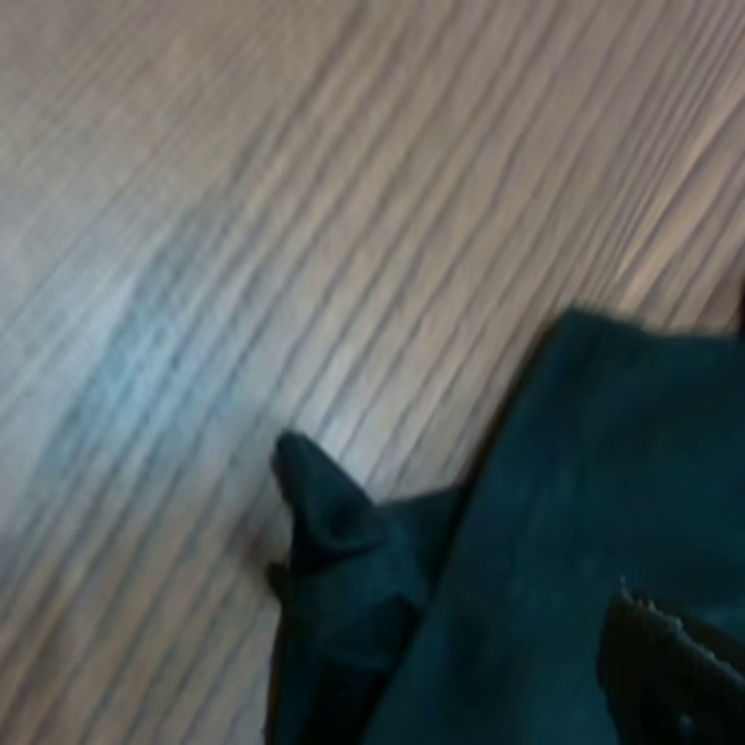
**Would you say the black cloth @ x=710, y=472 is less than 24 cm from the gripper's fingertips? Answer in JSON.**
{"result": true}

